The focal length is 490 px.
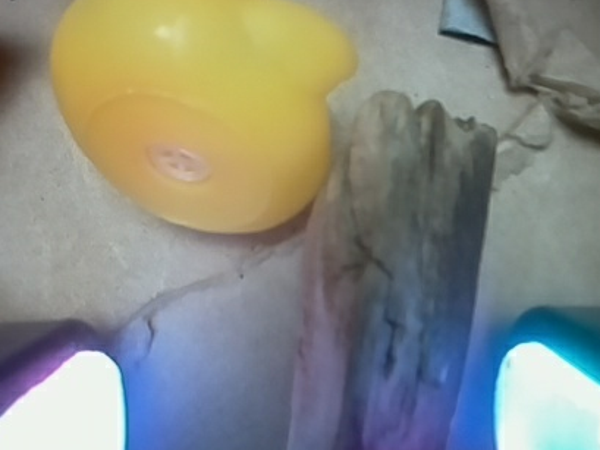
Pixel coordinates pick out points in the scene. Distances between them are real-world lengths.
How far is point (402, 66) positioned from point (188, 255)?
6.0 centimetres

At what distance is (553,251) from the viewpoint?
96mm

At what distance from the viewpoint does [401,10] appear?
4.00 inches

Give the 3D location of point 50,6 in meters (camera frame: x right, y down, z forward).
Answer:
(-0.056, -0.048, 0.101)

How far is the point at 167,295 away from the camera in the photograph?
9.7 centimetres

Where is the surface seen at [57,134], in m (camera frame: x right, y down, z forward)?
(-0.051, -0.019, 0.100)

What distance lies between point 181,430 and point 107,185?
5.1 cm

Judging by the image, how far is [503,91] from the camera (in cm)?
10.0

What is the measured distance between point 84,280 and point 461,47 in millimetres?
93

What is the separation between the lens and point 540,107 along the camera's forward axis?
0.096m

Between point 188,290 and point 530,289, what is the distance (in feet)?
0.220

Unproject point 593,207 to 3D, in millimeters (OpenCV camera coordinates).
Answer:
(60, -3, 97)

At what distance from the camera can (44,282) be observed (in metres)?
0.098

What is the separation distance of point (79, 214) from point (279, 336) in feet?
0.157

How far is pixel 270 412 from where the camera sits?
9.6 cm

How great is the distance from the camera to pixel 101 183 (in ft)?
0.325

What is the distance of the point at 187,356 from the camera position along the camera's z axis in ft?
0.315
